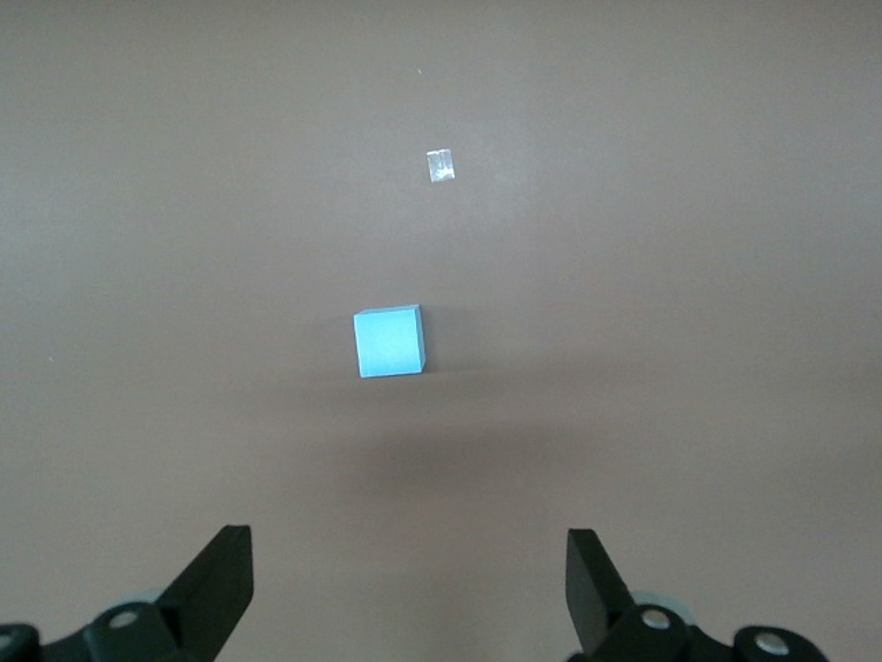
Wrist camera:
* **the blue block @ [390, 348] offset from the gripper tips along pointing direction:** 36 cm
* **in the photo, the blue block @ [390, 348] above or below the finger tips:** Above
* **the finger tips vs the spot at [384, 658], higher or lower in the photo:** Higher
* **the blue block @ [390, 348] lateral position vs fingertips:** Left by 4 cm
